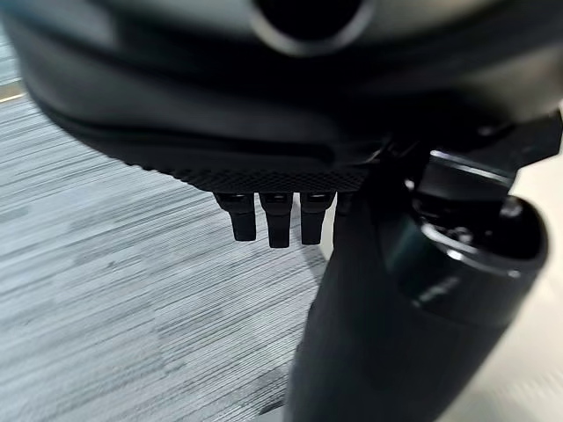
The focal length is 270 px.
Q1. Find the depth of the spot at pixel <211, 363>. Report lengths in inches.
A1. 23

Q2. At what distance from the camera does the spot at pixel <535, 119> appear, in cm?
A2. 6

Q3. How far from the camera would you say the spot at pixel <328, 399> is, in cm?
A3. 10

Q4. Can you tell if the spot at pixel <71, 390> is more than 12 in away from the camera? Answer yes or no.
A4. yes

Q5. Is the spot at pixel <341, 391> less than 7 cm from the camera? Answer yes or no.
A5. no

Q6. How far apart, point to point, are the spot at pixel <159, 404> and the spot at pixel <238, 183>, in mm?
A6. 668

